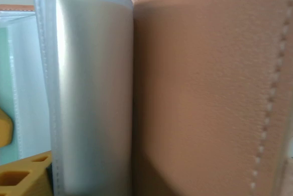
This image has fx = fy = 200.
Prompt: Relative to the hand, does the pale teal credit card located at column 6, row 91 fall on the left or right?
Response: left

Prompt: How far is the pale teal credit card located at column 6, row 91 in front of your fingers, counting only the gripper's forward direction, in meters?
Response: 0.030 meters

